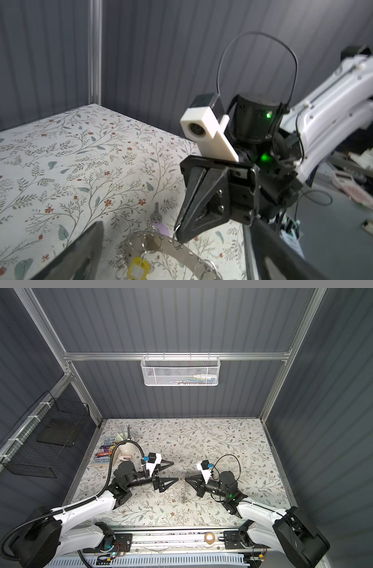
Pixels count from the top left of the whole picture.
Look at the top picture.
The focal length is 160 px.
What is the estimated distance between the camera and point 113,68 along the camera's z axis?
2.311 ft

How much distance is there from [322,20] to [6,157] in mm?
948

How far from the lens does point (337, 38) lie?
1.698 feet

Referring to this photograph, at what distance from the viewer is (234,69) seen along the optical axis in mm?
605

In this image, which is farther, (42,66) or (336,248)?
(42,66)

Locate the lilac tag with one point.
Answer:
(163,228)

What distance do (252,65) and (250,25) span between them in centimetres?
11.9

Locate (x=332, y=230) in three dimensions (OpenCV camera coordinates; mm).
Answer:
(421, 245, 482)

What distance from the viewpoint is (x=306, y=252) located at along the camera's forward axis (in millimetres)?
394

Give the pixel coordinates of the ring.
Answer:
(177, 243)

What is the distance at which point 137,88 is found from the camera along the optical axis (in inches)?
28.06

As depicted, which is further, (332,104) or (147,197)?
(147,197)

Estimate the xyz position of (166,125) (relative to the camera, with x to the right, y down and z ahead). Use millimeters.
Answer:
(-100, -65, 753)

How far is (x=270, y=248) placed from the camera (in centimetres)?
7.9

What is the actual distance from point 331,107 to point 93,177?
0.517 metres

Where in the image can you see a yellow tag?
(137, 267)

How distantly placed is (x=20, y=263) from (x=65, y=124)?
0.425m

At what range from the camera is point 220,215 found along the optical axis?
0.193 meters

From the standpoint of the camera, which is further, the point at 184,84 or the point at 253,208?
the point at 184,84

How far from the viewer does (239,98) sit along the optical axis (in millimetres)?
243
